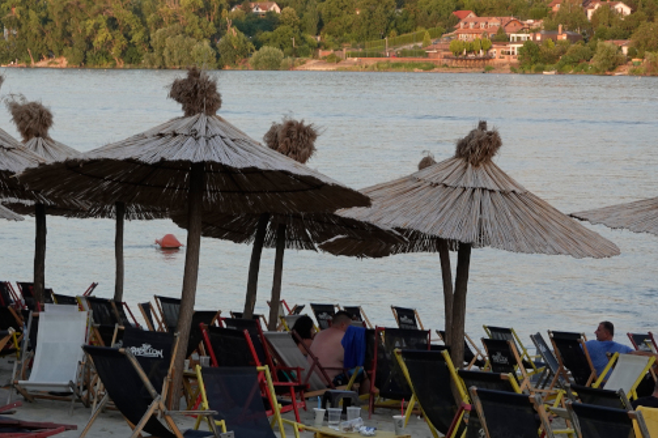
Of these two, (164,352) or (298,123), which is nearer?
(164,352)

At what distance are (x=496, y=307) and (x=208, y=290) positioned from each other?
5361 millimetres

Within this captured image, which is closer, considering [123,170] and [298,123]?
[123,170]

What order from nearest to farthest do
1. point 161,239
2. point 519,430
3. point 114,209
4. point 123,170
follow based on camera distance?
point 519,430, point 123,170, point 114,209, point 161,239

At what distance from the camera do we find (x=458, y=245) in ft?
53.8

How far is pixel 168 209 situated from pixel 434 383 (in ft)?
25.0

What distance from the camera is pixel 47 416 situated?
1291cm

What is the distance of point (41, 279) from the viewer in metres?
19.2

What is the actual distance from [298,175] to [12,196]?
6.90 m

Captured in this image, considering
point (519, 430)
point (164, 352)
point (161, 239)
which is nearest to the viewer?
point (519, 430)

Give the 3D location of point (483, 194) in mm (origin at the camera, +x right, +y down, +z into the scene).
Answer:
(1081, -174, 15371)

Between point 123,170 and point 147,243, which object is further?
point 147,243

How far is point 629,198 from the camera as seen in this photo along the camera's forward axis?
245ft

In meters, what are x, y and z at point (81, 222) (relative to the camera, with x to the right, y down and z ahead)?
(-7.27, 0.12, 64.57)

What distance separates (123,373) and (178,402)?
7.63 feet

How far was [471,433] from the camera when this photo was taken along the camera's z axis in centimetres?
934

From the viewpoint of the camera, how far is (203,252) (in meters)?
50.5

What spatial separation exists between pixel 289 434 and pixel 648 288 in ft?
108

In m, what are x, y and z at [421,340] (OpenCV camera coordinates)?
(0.64, 0.83, 15.05)

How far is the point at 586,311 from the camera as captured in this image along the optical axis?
3840cm

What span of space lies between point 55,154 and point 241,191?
14.2 feet

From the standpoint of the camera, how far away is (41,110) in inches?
768

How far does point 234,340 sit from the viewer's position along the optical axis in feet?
42.8
